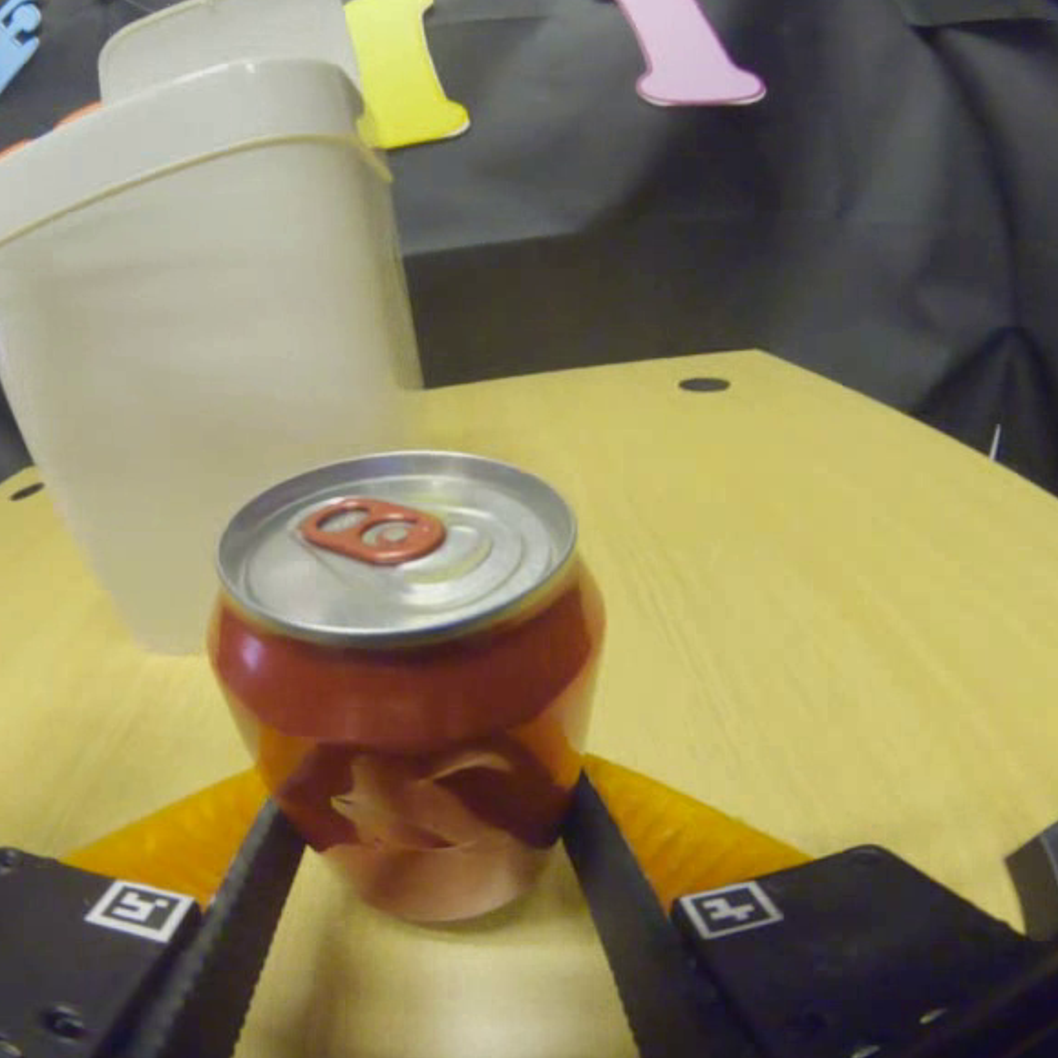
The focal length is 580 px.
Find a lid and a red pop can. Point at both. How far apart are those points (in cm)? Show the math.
Lid: at (404, 545), depth ≈ 8.6 cm
Red pop can: at (404, 640), depth ≈ 7.2 cm
Gap across the image ≈ 1.3 cm
Depth gap = 8.6 - 7.2 = 1.4 cm
Distance = √(gap across the image² + depth gap²) = √(1.3² + 1.4²) = 1.9 cm
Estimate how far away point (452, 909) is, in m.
0.111
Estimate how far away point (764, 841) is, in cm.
8.4
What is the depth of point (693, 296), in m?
0.613
